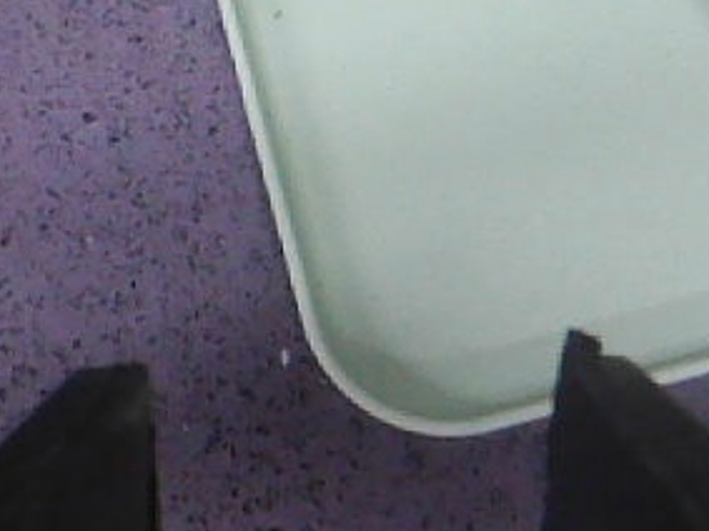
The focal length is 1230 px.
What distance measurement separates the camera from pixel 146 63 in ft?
1.024

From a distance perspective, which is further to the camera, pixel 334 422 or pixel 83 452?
pixel 334 422

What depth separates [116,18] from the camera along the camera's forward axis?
1.032 ft

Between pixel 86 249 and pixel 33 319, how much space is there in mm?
21

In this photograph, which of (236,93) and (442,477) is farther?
(236,93)

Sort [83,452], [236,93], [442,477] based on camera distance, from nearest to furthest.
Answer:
[83,452] → [442,477] → [236,93]

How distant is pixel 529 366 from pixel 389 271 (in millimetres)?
40

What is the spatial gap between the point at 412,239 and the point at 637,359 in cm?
6.0

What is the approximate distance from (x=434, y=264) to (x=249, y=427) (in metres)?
0.059

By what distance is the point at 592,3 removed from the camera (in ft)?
1.045

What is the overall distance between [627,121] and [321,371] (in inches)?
3.94

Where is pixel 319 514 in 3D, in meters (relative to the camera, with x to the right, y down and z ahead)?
(-0.008, 0.056, 0.286)

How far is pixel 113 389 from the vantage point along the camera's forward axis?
0.365 feet

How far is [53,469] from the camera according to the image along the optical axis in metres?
0.095

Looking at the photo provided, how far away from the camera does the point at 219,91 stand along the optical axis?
311mm

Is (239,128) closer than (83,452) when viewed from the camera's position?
No

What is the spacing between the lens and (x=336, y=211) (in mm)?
303

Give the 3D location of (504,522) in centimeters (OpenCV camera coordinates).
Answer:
(3.4, 5.8, 28.7)

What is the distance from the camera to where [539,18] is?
31.7cm

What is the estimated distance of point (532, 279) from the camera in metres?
0.300

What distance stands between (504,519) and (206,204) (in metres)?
0.103

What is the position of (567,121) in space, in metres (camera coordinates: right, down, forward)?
(0.054, -0.037, 0.310)

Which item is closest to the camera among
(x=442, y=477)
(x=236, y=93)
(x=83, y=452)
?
(x=83, y=452)
